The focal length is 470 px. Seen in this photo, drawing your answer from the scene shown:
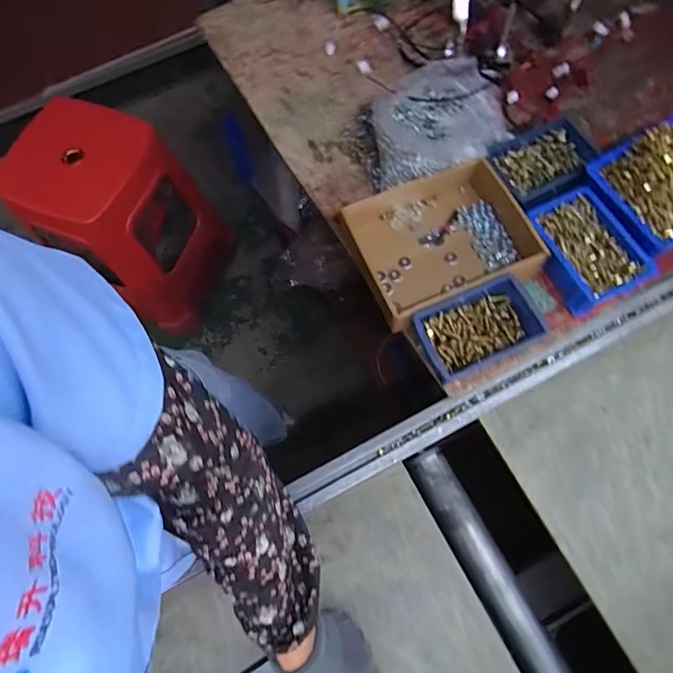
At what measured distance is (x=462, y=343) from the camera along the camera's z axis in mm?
582

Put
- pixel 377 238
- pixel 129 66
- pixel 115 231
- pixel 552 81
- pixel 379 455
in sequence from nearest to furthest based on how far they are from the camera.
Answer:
1. pixel 379 455
2. pixel 377 238
3. pixel 552 81
4. pixel 115 231
5. pixel 129 66

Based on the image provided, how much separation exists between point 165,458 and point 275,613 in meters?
0.20

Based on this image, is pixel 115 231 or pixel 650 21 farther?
pixel 115 231

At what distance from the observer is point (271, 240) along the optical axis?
1.56 metres

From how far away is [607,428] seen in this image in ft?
1.93

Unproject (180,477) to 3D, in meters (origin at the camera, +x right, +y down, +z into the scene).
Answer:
(-0.091, 0.082, 0.274)

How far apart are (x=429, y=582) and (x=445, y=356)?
0.855 ft

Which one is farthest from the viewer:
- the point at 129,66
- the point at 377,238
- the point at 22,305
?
the point at 129,66

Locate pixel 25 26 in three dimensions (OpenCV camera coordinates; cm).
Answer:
(-98.9, -98.7, 149.4)

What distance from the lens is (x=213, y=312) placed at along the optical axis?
4.664 ft

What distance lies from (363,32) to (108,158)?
589mm

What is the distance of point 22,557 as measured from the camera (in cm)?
15.4

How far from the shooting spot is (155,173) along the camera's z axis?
111.5cm

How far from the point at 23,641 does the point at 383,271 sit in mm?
550

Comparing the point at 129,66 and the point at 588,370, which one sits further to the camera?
the point at 129,66

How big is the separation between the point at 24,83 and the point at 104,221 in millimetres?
1118

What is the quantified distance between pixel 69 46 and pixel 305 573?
6.227 feet

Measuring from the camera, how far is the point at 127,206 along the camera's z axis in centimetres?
102.0

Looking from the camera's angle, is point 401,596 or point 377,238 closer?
point 401,596

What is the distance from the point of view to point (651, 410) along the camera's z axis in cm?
59.2

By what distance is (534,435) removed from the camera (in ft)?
1.93

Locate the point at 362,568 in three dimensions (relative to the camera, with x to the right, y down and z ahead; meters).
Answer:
(0.030, 0.270, 0.547)
